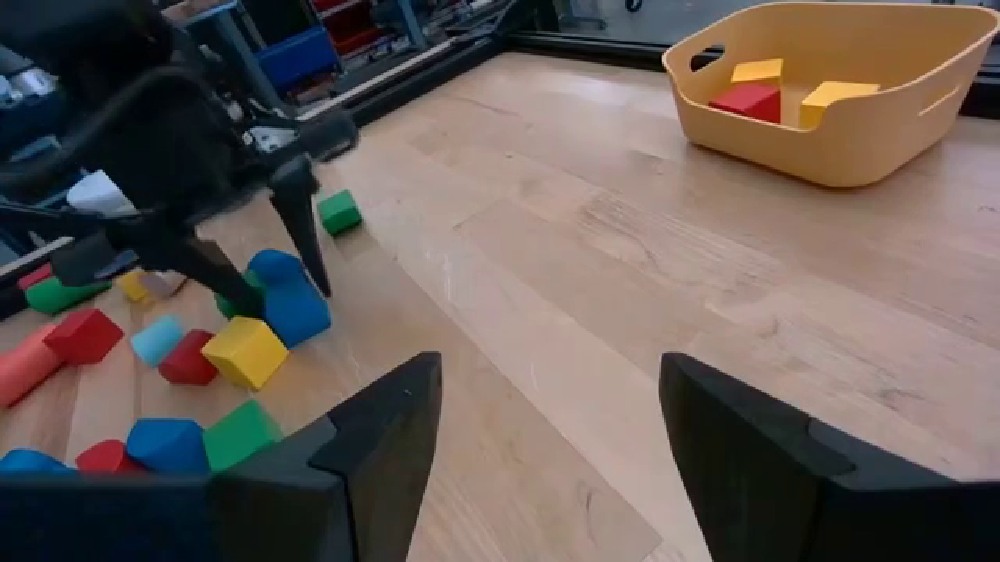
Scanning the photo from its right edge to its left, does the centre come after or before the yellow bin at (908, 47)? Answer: After.
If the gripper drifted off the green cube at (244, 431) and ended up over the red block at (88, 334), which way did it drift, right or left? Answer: Left.
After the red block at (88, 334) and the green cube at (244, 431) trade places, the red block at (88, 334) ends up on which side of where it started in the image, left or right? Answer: Right.
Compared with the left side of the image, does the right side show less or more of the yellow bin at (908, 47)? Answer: More.
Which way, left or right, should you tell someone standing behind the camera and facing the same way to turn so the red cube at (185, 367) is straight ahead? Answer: Left.
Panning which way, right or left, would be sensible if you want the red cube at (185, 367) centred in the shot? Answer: Left.
